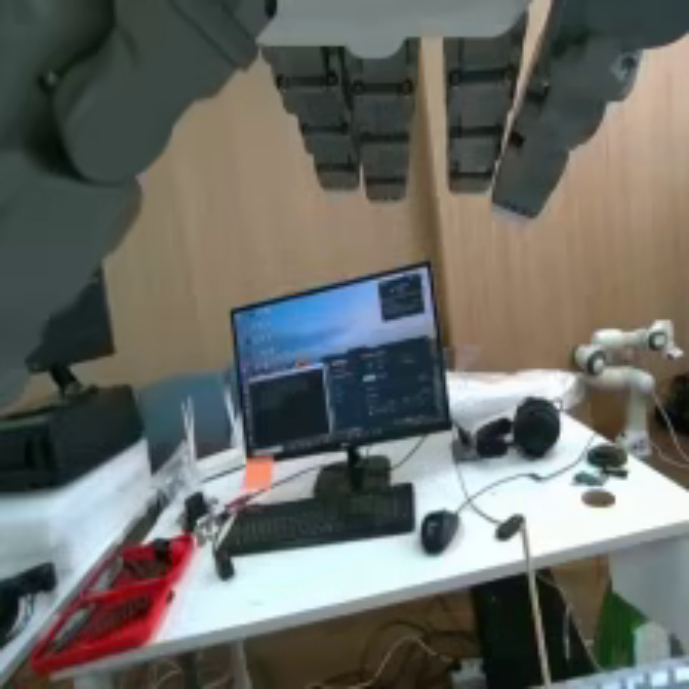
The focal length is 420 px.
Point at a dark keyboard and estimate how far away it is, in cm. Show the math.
Pixel: (392, 512)
Endpoints: (224, 535), (413, 507)
Apparent span = sqrt((413 - 224)^2 + (535 - 507)^2) = 191 px
Actual span: about 44.0 cm
Depth = focal length * actual span / apparent span = 420 * 44.0 / 191 = 96.8 cm
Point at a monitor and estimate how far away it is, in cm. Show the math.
Pixel: (358, 361)
Endpoints: (239, 377), (440, 348)
Apparent span = sqrt((440 - 239)^2 + (377 - 348)^2) = 203 px
Actual span: about 53.2 cm
Depth = focal length * actual span / apparent span = 420 * 53.2 / 203 = 110.1 cm
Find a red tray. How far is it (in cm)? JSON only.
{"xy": [124, 601], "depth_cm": 82.9}
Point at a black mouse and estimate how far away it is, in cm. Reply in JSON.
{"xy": [438, 530], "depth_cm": 79.6}
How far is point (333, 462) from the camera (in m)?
1.213
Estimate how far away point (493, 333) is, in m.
2.553
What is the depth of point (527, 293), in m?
2.547
